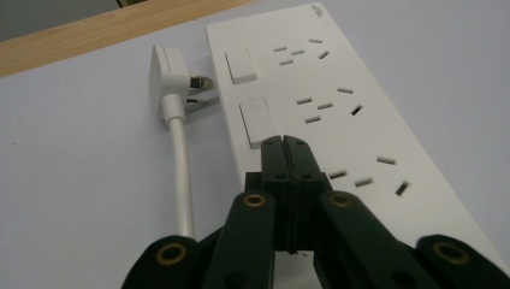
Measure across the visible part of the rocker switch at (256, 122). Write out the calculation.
Real size ≈ 1.4 cm
Edges: (246, 127), (270, 116)
Size in pixels = √((270 - 246)² + (127 - 116)²) = 26 px
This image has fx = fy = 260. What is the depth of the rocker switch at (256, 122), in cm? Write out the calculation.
Distance from the camera = focal length · real size / size in pixels = 260 · 1.4 / 26 = 14.0 cm
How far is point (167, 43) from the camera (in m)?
0.215
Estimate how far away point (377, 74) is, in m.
0.181
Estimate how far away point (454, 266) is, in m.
0.053
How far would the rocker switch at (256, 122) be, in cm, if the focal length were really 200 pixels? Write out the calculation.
Distance from the camera = focal length · real size / size in pixels = 200 · 1.4 / 26 = 10.8 cm
